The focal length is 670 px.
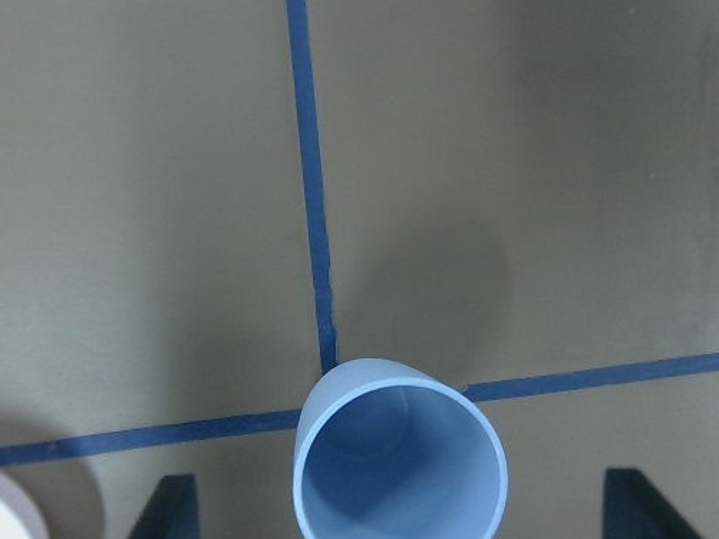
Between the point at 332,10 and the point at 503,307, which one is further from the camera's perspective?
the point at 503,307

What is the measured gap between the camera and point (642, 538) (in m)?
0.12

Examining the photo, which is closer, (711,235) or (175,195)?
(175,195)

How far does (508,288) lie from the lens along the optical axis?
326 mm

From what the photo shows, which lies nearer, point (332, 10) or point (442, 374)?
point (332, 10)

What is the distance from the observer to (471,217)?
12.58 inches

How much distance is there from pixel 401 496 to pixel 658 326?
153 millimetres

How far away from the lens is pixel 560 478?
0.34 m

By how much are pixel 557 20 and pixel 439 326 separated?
0.15 m

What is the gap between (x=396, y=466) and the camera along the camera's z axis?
315 mm

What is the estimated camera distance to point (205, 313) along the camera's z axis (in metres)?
0.31

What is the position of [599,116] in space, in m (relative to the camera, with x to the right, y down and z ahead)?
(0.115, -0.073, 0.320)

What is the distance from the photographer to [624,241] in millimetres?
329

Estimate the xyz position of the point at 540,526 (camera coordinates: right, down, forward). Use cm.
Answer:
(9.1, 12.9, 34.2)

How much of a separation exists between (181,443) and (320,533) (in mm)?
96

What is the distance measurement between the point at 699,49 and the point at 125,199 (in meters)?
0.28

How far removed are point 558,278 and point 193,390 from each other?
183 millimetres

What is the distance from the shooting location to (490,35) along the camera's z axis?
1.016 feet

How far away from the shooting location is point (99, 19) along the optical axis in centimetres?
29.2

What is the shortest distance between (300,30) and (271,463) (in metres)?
0.20

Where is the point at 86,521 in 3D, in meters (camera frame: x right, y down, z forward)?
(-0.128, 0.118, 0.318)
